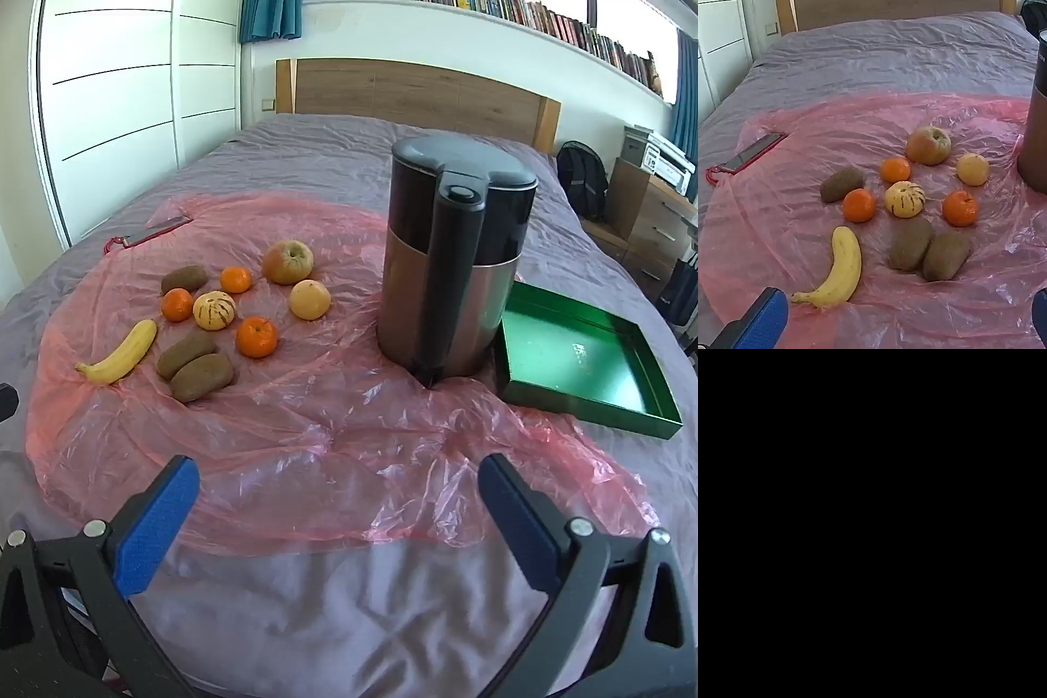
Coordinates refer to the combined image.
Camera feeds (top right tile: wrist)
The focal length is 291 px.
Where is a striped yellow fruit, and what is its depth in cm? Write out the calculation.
Position in the image: (904, 198)
Opposite edges: (891, 185), (918, 214)
Span in pixels = sqrt((918 - 891)**2 + (214 - 185)**2) = 40 px
Actual span ~ 5.2 cm
Distance from the camera = focal length * actual span / span in pixels = 291 * 5.2 / 40 = 37.8 cm
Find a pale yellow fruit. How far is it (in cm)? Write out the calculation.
Position in the image: (972, 169)
Opposite edges: (956, 169), (989, 169)
Span in pixels = 989 - 956 = 33 px
Actual span ~ 5.1 cm
Distance from the camera = focal length * actual span / span in pixels = 291 * 5.1 / 33 = 45.0 cm
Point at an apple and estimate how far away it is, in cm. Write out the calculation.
Position in the image: (929, 144)
Opposite edges: (907, 140), (950, 150)
Span in pixels = sqrt((950 - 907)**2 + (150 - 140)**2) = 44 px
Actual span ~ 7.2 cm
Distance from the camera = focal length * actual span / span in pixels = 291 * 7.2 / 44 = 47.6 cm
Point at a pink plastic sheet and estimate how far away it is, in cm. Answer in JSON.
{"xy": [905, 341], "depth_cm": 24.4}
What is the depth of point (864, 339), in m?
0.245
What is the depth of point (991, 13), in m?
1.443
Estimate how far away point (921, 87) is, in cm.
72.3
